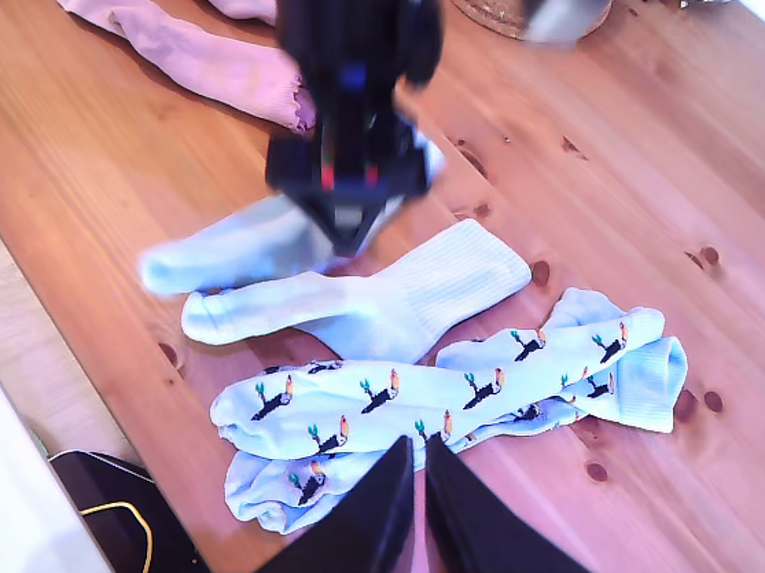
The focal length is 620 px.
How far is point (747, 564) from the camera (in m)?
0.389
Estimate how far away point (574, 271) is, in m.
0.469
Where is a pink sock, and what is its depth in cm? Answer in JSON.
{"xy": [252, 77], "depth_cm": 47.7}
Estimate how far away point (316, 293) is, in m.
0.388
